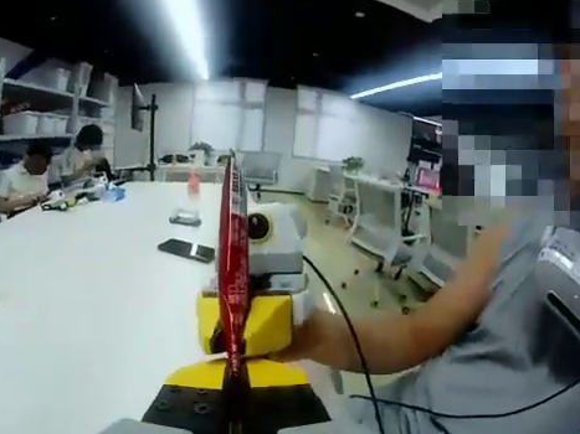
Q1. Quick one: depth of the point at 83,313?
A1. about 0.33m

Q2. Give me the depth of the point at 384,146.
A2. about 5.53m

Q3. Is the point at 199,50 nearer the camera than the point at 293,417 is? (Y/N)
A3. N

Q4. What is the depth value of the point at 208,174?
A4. about 3.33m

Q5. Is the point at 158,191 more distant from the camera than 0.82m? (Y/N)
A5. Y

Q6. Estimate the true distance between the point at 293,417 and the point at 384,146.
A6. about 6.11m

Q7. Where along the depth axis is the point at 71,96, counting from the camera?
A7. about 2.18m

